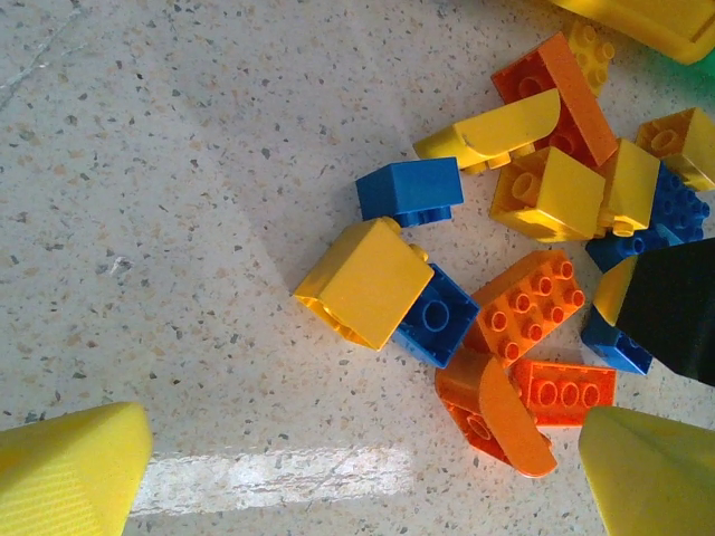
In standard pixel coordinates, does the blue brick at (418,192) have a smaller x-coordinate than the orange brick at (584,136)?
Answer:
yes
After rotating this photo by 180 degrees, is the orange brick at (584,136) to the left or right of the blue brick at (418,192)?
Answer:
left
